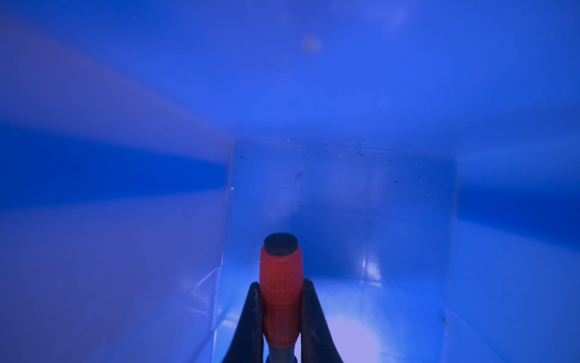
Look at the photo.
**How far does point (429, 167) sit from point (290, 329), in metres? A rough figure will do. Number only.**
0.10

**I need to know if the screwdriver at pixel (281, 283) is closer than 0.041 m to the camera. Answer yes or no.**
No

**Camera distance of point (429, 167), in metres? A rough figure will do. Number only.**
0.11

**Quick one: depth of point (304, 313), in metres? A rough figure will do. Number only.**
0.07

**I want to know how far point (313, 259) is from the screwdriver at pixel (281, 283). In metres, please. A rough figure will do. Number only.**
0.05

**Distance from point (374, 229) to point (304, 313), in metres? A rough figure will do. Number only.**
0.06

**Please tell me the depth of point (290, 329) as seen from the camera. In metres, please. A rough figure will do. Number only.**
0.07

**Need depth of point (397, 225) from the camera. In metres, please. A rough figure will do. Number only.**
0.11

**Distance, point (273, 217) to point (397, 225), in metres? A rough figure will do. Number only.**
0.07

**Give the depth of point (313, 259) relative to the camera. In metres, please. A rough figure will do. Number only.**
0.12

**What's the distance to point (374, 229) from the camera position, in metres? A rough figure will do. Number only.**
0.11

